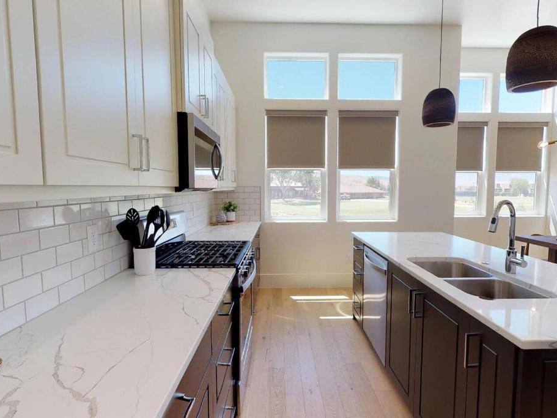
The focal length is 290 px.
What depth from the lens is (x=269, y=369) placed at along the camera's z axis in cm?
221

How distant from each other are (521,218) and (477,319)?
4.79 meters

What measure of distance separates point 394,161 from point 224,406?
3.45m

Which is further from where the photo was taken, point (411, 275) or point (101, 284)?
point (411, 275)

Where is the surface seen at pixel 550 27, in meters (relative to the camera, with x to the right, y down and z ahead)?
(1.36, -0.90, 1.42)

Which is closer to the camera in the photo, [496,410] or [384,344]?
[496,410]

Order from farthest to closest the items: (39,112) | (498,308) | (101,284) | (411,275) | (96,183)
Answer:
(411,275), (101,284), (498,308), (96,183), (39,112)

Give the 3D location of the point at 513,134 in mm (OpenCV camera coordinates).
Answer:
(3681, -1160, 4477)

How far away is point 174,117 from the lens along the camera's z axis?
1.53 metres

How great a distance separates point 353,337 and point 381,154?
7.74 feet

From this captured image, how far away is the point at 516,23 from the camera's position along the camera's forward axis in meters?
3.56

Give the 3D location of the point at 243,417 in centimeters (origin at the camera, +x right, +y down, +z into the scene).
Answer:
(-21, 125, 176)

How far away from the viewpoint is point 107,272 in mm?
1466

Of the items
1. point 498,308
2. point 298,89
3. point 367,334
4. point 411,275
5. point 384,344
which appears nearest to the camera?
point 498,308

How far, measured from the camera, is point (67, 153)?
78 cm

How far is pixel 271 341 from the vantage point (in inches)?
102

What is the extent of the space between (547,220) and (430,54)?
134 inches

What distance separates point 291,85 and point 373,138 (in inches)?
50.3

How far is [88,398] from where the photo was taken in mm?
646

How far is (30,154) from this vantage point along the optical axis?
0.66 metres

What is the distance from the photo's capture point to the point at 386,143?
12.6 ft

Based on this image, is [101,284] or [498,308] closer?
[498,308]

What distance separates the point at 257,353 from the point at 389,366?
1.04m
